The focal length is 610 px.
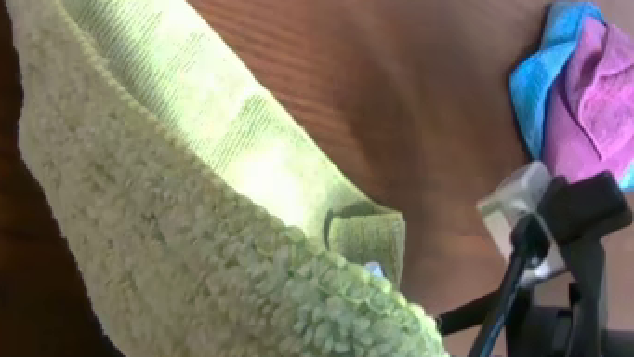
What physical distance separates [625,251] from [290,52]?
53.5 cm

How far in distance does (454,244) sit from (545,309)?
6.81 inches

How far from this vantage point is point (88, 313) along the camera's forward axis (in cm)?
23.1

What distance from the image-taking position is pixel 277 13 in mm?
312

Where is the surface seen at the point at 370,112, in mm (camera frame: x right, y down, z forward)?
(33, -38, 357)

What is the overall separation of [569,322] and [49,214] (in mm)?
196

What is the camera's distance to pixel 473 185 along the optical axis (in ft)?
1.42

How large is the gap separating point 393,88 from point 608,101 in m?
0.26

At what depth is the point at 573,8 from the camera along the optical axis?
1.777 feet

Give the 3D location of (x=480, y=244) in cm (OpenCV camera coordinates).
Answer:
(12.1, 4.9, 43.3)

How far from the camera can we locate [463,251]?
415 mm

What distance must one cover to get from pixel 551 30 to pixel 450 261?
10.16 inches

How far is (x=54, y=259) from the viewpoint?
22.5cm

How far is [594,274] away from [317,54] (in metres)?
0.19

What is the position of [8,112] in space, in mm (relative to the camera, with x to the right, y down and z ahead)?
(-103, -22, 219)

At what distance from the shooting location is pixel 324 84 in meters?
0.33

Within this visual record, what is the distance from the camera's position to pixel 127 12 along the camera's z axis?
0.22m

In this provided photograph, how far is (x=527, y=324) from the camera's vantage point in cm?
22.8
